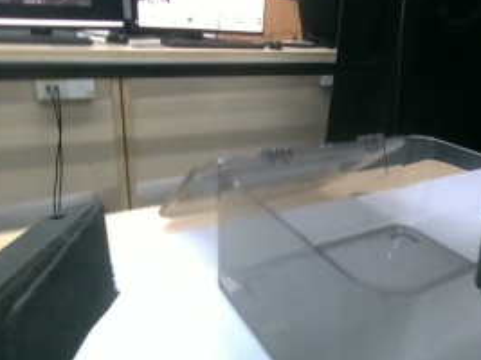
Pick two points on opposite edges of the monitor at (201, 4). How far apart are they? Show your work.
True size ≈ 58.3 cm
Edge pixels: (132, 4), (263, 4)
Size in the image = 263 - 132 = 131 px
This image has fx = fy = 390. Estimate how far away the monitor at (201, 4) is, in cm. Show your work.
Depth = focal length · true size / size in the image = 390 · 58.3 / 131 = 173.6 cm
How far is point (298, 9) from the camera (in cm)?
209.9
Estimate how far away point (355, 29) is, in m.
1.343
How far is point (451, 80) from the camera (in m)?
1.377
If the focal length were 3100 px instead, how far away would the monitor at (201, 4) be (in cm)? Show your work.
Depth = focal length · true size / size in the image = 3100 · 58.3 / 131 = 1379.6 cm
